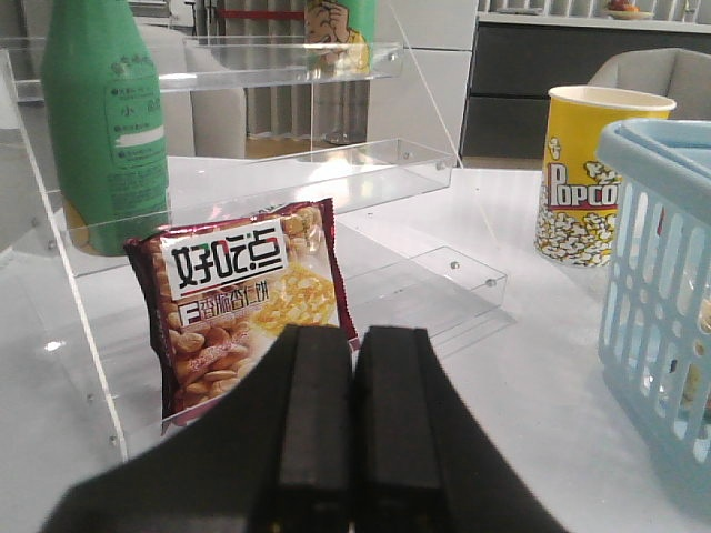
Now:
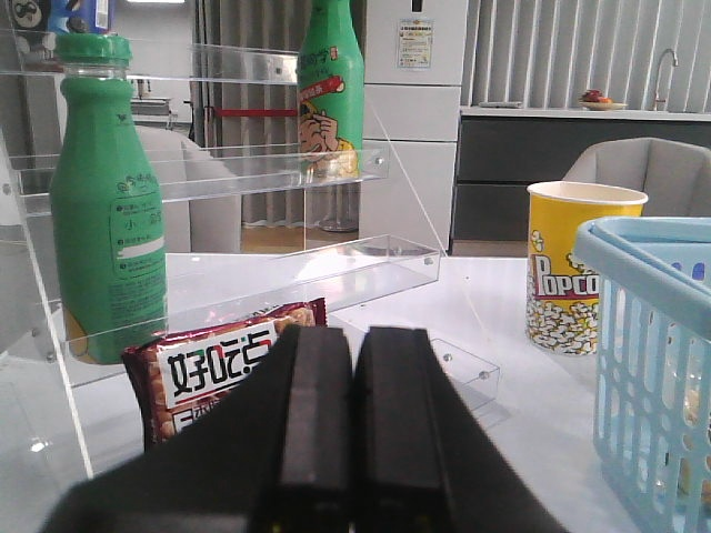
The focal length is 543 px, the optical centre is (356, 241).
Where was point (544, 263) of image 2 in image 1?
[560, 172]
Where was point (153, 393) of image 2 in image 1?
[158, 285]
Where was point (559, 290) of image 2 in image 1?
[573, 200]
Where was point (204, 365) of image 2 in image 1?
[210, 259]
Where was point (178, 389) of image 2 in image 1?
[183, 281]
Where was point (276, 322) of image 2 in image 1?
[282, 220]
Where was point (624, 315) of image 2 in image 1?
[645, 221]
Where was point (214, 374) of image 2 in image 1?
[220, 269]
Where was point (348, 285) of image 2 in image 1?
[355, 189]
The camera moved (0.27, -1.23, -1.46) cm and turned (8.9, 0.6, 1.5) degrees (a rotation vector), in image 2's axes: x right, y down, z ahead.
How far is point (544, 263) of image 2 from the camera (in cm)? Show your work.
Match in image 1: (560, 172)
Lens distortion: small
Corrected for the turn = (560, 172) rotated by (-8.9, -0.6, -1.5) degrees = (551, 252)
Disparity in y = 252 − 263 = -11 px
Pixels from centre = 252 − 241 = 11 px
Depth = (focal length × move down − pixels from centre × move ahead) ÷ disparity = (543 × (-1.23) − 11 × (-1.46)) ÷ (-11) = (-667.89 − (-16.06)) ÷ (-11) = -651.83 ÷ (-11) = 59.3 cm
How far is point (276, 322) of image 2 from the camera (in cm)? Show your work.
Match in image 1: (282, 220)
Lens distortion: small
Corrected for the turn = (282, 220) rotated by (-8.9, -0.6, -1.5) degrees = (276, 307)
Disparity in y = 307 − 322 = -15 px
Pixels from centre = 307 − 241 = 66 px
Depth = (focal length × move down − pixels from centre × move ahead) ÷ disparity = (543 × (-1.23) − 66 × (-1.46)) ÷ (-15) = (-667.89 − (-96.36)) ÷ (-15) = -571.53 ÷ (-15) = 38.1 cm
